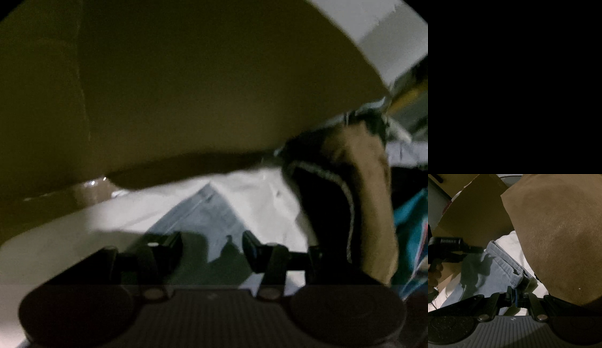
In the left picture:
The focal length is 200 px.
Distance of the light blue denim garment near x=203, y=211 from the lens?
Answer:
I'd estimate 18.8 centimetres.
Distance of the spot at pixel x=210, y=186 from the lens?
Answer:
I'd estimate 20.5 centimetres.
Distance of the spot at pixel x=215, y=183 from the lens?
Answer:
I'd estimate 21.2 centimetres.
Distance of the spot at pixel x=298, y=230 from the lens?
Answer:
I'd estimate 25.2 centimetres.
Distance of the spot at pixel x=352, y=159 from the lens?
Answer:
I'd estimate 16.5 centimetres.
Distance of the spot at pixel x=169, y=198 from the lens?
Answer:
I'd estimate 18.5 centimetres.
